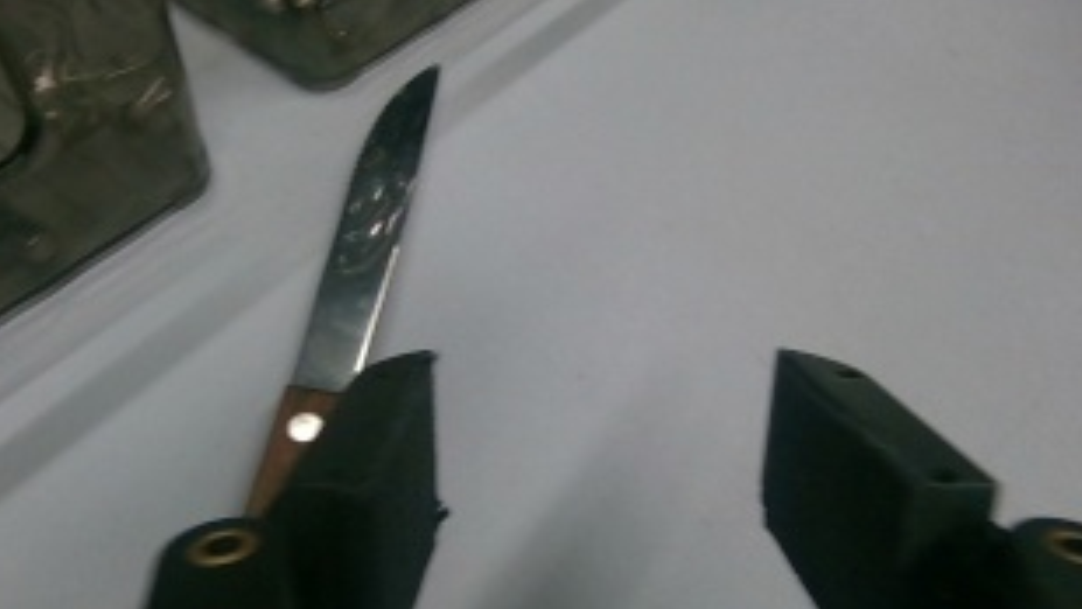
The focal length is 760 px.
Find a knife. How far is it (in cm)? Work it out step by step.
Position in the image: (372, 215)
Opposite edges: (321, 283), (385, 304)
Size in the image = √((385 − 321)² + (304 − 283)²) = 67 px
True size ≈ 1.5 cm
Depth = focal length × true size ÷ size in the image = 760 × 1.5 ÷ 67 = 17.0 cm
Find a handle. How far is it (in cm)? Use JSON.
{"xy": [306, 407], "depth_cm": 14.5}
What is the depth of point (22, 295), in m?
0.151
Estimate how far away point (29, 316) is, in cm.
15.4
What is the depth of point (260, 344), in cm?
15.7
